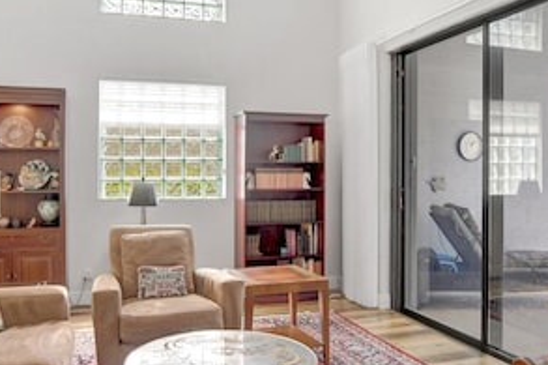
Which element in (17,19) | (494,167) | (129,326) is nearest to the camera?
(129,326)

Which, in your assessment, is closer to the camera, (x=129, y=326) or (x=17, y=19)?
(x=129, y=326)

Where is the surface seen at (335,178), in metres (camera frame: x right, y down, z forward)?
(0.67, -0.04, 5.79)

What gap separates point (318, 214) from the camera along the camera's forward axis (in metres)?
5.58

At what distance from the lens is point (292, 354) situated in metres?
2.43

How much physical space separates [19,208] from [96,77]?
1421 millimetres

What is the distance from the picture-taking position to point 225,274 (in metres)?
3.66

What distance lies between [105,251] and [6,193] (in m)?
1.04

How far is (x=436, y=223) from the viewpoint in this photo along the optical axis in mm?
4492

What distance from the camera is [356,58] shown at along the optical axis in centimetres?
527

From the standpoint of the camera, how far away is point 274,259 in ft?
18.1

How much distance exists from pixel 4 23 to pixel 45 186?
1526 millimetres

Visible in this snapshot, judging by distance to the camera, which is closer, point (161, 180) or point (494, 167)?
point (494, 167)

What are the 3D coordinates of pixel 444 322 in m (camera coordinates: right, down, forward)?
(1.38, 1.13, 4.34)

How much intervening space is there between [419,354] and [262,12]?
12.0 ft

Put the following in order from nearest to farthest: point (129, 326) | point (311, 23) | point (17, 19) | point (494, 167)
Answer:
point (129, 326)
point (494, 167)
point (17, 19)
point (311, 23)

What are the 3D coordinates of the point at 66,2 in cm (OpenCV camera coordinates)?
(-196, -170, 498)

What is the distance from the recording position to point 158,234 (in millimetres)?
3791

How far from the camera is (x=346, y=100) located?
5.50 m

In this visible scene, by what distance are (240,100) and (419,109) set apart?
1.82 meters

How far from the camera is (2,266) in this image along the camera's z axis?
4.69 metres

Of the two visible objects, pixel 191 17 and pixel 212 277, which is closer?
pixel 212 277

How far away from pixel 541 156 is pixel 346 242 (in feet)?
7.88
